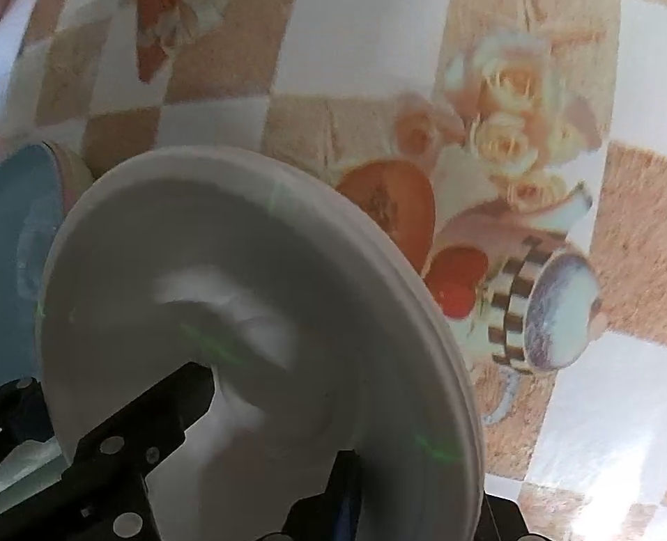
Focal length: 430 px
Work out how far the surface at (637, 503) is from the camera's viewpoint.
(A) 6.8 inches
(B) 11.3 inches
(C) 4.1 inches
C
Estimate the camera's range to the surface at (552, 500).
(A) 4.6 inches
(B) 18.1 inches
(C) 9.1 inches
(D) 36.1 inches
A
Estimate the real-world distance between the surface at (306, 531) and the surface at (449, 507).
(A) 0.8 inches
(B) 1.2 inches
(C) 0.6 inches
B
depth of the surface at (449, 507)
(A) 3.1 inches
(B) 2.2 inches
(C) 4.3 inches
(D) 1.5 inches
A
